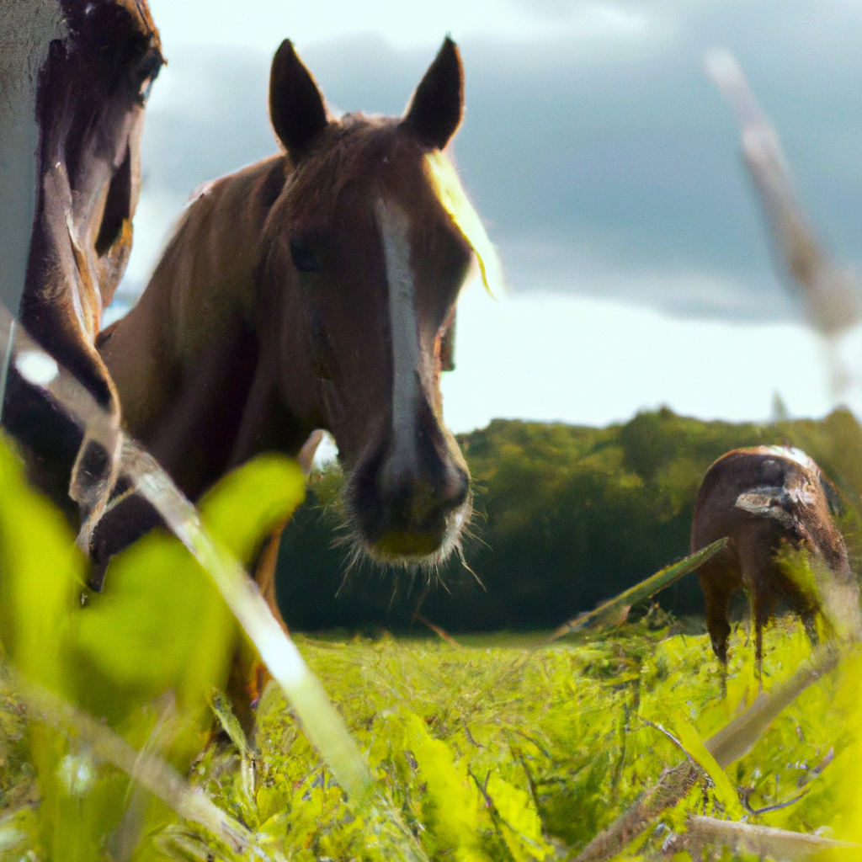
(1) please estimate depth for the blurred grass blade near 254,622
Answer in a sentence.
Solution: The camera is separated from the blurred grass blade near 254,622 by 47.6 centimeters.
